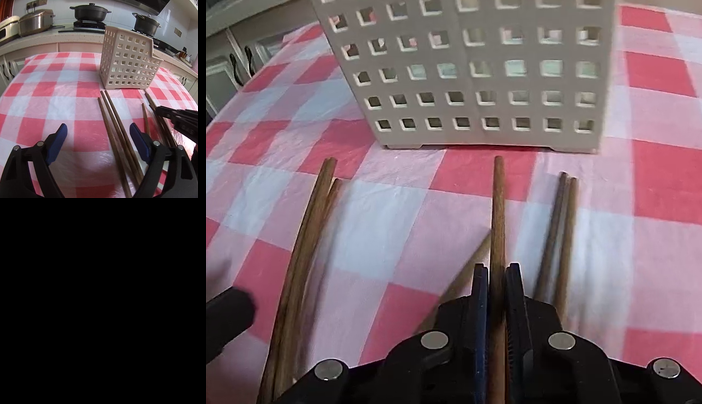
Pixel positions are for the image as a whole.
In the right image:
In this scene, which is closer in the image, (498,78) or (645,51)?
(498,78)

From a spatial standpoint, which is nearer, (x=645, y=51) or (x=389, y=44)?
(x=389, y=44)

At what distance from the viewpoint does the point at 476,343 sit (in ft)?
0.257

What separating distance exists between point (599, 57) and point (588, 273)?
0.324 feet

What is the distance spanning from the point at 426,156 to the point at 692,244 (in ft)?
0.535

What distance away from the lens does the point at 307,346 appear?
15.1 cm

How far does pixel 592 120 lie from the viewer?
16.3 cm

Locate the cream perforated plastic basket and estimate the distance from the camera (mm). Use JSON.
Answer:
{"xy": [469, 51], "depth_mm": 146}

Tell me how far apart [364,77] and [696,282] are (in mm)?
203

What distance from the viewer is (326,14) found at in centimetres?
14.2

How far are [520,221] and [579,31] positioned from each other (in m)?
0.096

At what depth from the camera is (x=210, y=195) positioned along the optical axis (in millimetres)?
252

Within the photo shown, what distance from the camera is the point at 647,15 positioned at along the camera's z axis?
28.1 centimetres

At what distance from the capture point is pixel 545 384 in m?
0.065

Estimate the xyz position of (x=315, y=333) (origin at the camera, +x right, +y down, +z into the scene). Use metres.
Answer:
(-0.073, 0.067, 0.155)

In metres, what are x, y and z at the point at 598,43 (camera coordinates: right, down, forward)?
(0.061, -0.069, 0.124)

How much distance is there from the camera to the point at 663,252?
138 millimetres

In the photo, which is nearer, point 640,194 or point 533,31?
point 533,31
